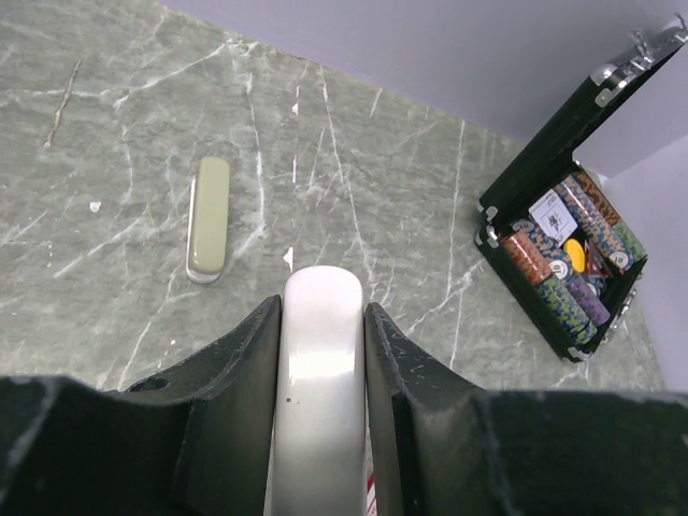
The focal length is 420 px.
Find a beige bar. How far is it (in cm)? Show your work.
Location: (209, 210)
Edge pixels: (204, 282), (212, 157)
Size in pixels = √((212 − 204)² + (282 − 157)²) = 125 px
Actual size ≈ 11.0 cm
Distance from the camera = focal length × actual size ÷ size in pixels = 420 × 11.0 ÷ 125 = 37.0 cm
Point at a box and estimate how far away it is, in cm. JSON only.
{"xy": [545, 161], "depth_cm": 44.4}
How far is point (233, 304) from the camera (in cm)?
37.8
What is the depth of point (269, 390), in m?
0.121
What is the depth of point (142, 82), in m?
0.423
